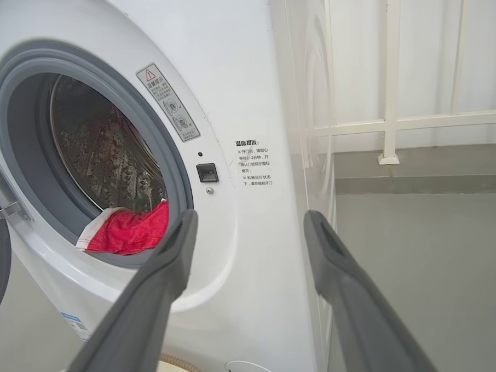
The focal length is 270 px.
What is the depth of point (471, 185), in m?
0.887
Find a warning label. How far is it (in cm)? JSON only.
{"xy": [148, 75], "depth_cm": 26.6}
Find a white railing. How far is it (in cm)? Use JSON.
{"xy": [399, 123], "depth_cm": 93.9}
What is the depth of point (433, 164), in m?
0.953
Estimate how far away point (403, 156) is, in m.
1.021
